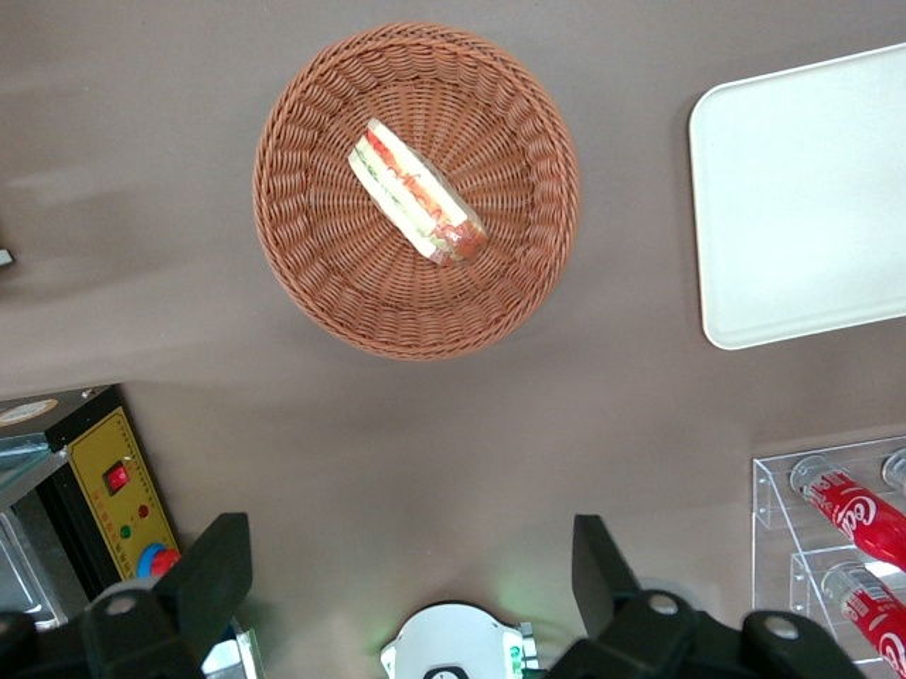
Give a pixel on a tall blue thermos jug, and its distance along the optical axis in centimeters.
can't see any tall blue thermos jug

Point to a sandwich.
(418, 191)

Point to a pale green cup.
can't see any pale green cup

